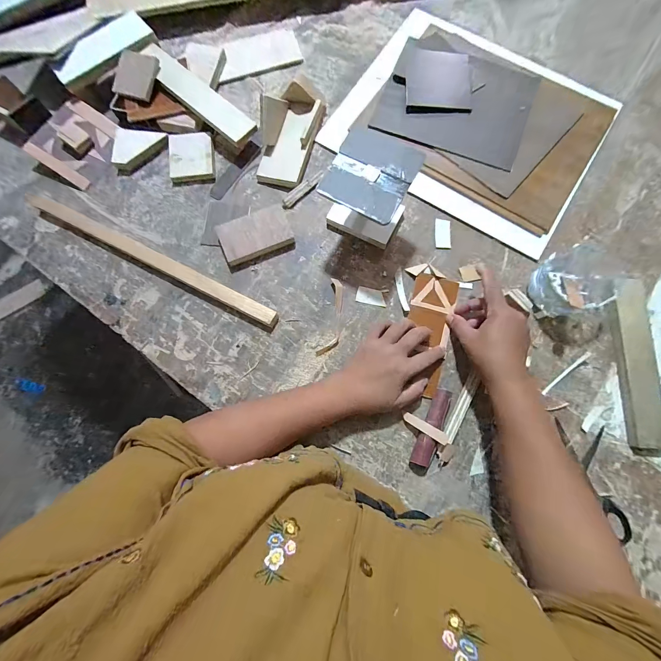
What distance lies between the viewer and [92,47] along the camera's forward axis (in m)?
0.473

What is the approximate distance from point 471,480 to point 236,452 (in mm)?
294

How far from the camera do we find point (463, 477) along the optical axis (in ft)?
1.259

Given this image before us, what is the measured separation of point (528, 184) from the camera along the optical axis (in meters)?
0.467

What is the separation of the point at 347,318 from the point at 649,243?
1.561ft

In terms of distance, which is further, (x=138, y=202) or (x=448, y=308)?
(x=138, y=202)

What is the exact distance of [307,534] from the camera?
197 millimetres

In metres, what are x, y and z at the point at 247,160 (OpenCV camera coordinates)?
(-0.135, -0.277, 0.488)

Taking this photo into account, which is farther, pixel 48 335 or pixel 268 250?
pixel 48 335

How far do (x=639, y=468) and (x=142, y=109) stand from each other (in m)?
0.886

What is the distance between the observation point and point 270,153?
479mm

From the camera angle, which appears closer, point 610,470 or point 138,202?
point 610,470

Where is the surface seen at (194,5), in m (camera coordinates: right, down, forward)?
(-0.241, -0.574, 0.530)

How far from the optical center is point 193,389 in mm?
418

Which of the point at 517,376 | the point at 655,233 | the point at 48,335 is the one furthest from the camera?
the point at 48,335

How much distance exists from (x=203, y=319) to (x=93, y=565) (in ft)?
1.068

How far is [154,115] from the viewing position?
0.482 meters

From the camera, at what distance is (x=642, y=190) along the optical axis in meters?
0.475

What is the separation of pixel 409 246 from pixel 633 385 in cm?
35.0

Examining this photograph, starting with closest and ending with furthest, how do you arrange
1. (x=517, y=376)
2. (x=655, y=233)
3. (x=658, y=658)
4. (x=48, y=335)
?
1. (x=658, y=658)
2. (x=517, y=376)
3. (x=655, y=233)
4. (x=48, y=335)

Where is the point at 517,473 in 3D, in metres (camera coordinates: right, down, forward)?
(0.192, 0.147, 0.308)

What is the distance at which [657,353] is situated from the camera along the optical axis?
41.4cm

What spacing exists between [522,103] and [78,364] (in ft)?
5.365
